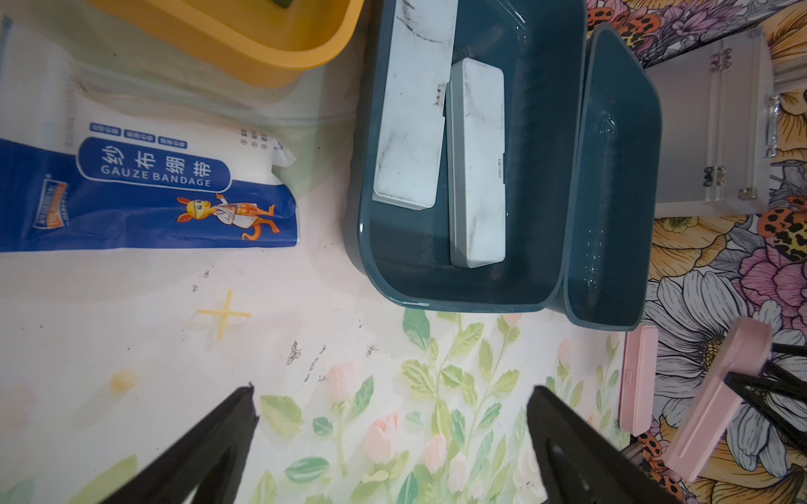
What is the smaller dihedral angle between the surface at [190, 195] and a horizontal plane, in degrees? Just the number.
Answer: 52
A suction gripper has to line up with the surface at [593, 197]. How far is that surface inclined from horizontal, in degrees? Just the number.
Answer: 3
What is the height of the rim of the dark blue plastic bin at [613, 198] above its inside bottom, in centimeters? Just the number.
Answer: 7
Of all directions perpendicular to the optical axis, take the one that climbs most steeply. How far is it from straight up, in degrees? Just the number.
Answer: 56
